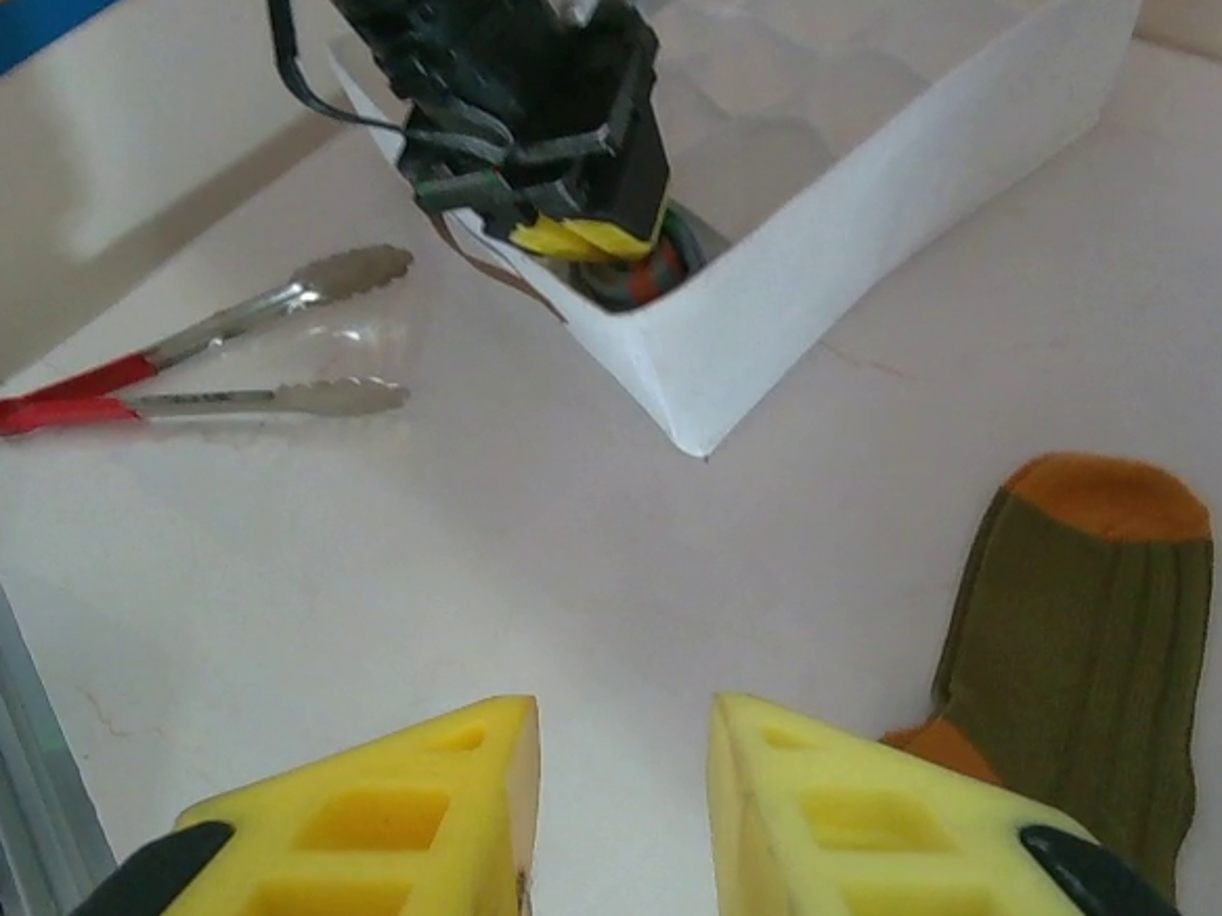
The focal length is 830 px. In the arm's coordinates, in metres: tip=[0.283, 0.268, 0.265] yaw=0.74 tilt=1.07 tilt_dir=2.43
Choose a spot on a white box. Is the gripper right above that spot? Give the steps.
White box: pixel (889, 170)
Going straight down, the gripper lands at: (765, 909)
Gap right in the picture ~ 0.089 m
Gap up in the picture ~ 0.279 m
Picture right, in the arm's axes = (cos(yaw), sin(yaw)) = (cos(0.74), sin(0.74)) = (0.738, 0.674)
Picture up, in the arm's axes = (-sin(yaw), cos(yaw)) = (-0.674, 0.738)
Move = gap right * picture right + gap up * picture up = 0.089 * (0.738, 0.674) + 0.279 * (-0.674, 0.738) = (-0.122, 0.266) m
Target = tip + move = (0.283, 0.268) + (-0.122, 0.266) = (0.161, 0.534) m
Distance to move = sqrt((-0.122)**2 + 0.266**2) = 0.293 m
Lined up (within 0.02 m)? 0.293 >= 0.02, so no
